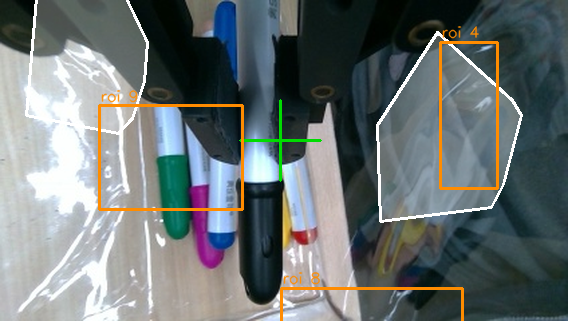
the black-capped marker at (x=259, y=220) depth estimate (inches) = 4.3
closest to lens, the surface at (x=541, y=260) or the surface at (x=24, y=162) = surface at (x=24, y=162)
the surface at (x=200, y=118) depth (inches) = 3.0
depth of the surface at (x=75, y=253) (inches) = 6.4
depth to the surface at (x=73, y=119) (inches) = 6.7
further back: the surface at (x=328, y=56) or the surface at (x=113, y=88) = surface at (x=113, y=88)
